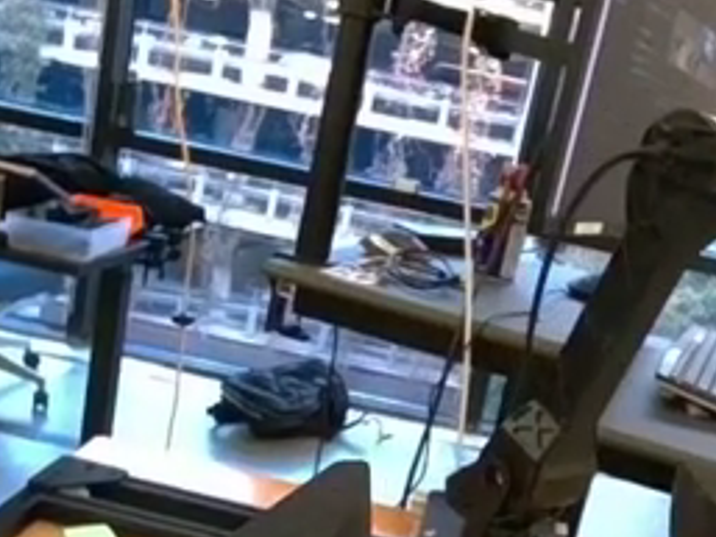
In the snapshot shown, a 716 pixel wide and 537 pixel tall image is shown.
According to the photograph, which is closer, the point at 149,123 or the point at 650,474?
the point at 650,474

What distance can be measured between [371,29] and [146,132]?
2582mm

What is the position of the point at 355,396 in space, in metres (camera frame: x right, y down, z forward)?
(-0.003, 0.474, 3.298)

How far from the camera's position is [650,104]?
102.9 centimetres

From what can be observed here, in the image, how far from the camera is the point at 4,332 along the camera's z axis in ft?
11.22

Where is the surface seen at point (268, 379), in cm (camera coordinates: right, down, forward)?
(-30.1, 39.1, 314.5)

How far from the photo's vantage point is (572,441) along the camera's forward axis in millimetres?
655

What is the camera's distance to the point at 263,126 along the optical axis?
3554mm

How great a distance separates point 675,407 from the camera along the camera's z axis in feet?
3.74

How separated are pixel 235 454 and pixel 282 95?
4.684 ft

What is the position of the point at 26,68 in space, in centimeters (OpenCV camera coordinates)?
(-124.9, -75.3, 362.6)

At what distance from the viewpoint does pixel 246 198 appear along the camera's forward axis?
11.763ft

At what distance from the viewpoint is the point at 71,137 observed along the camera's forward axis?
3.64 meters

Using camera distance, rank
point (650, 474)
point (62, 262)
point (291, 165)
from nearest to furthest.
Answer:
point (650, 474) < point (62, 262) < point (291, 165)

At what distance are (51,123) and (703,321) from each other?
265.3 cm

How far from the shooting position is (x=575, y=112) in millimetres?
904

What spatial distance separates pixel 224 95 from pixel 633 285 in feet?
10.19

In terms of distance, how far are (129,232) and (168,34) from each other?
1606mm

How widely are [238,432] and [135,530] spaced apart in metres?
2.29

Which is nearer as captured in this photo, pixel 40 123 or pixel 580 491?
pixel 580 491

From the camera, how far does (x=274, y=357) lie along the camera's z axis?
11.500 feet

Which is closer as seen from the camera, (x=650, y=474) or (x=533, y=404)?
(x=533, y=404)

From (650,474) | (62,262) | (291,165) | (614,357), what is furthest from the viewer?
(291,165)
